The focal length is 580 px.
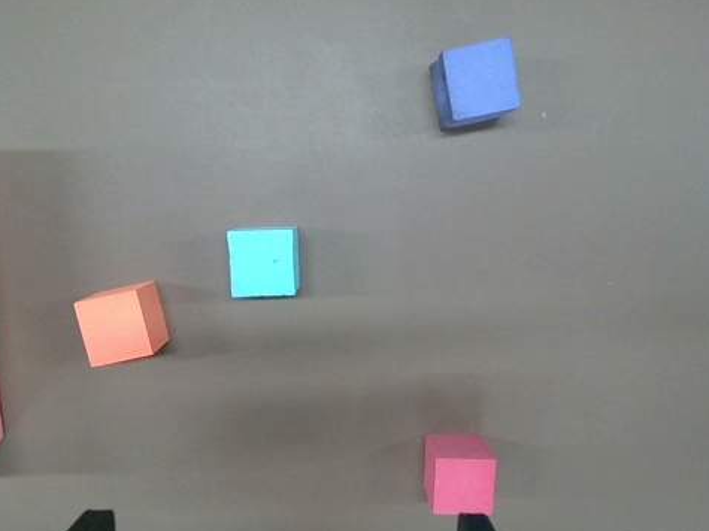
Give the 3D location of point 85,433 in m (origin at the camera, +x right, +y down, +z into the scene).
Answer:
(-0.283, 0.177, 0.583)

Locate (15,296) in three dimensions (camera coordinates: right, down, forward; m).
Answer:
(-0.343, 0.031, 0.565)

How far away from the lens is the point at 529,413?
23.77 inches

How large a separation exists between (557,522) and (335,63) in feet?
1.74

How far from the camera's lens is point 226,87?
0.55m

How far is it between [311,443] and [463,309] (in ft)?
0.69

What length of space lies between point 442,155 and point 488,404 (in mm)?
258

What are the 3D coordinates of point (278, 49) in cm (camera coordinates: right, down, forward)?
(-7.2, -20.1, 55.3)

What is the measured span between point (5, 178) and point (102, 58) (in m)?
0.15

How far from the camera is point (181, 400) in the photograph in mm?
584

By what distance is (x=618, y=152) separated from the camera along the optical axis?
0.58m

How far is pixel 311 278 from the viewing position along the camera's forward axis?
1.894 feet

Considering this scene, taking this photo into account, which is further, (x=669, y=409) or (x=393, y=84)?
(x=669, y=409)

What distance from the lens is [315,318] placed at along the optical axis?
582 mm

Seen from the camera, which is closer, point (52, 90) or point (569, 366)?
point (52, 90)

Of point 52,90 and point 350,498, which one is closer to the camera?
point 52,90

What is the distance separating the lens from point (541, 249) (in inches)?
23.06

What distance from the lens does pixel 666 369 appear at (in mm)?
605

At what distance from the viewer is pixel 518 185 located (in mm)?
578

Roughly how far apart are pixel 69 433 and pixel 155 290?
183 mm

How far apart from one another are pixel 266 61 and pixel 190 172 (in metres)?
0.13
